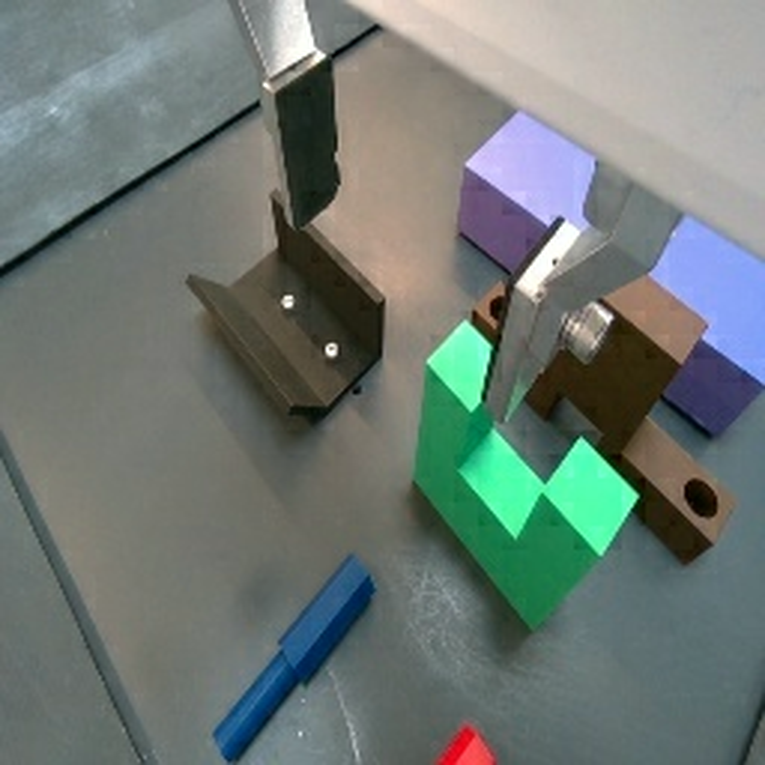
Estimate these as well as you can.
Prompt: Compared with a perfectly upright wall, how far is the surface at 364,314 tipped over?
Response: 3°.

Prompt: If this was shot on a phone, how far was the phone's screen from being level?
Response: 34°.

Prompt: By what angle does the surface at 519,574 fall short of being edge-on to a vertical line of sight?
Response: 0°.

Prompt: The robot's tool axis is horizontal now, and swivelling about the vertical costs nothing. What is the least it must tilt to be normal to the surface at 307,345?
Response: 89°.

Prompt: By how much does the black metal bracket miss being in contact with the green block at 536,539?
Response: 6.8 cm.

